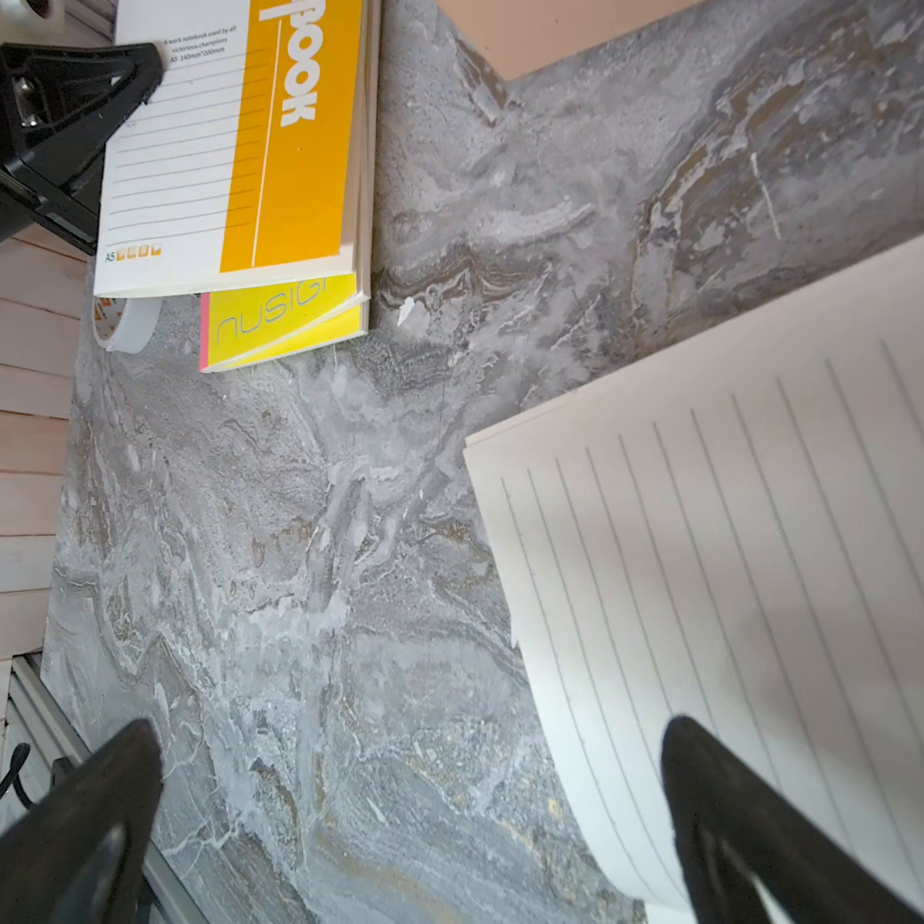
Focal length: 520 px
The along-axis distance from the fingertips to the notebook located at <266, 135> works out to 21 cm.
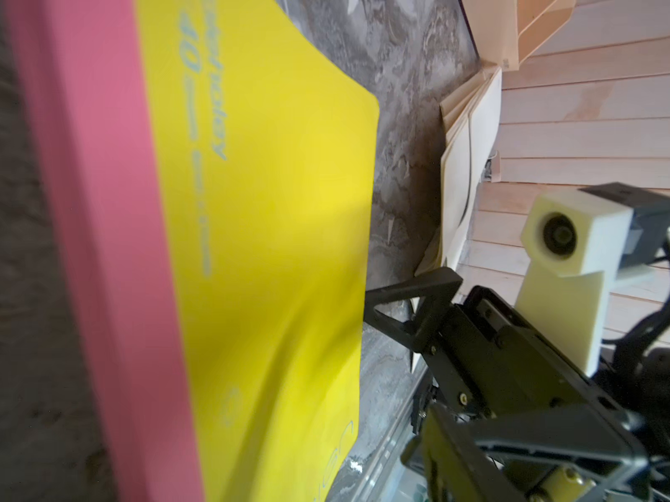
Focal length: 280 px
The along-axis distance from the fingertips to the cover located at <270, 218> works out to 3 cm.
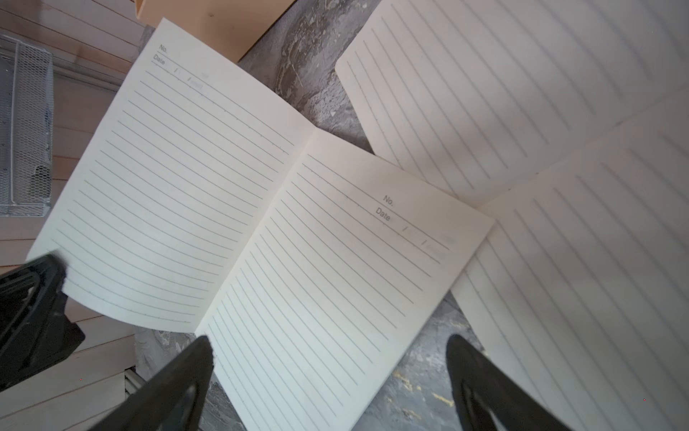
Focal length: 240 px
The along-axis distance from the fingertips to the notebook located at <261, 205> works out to 14 cm.
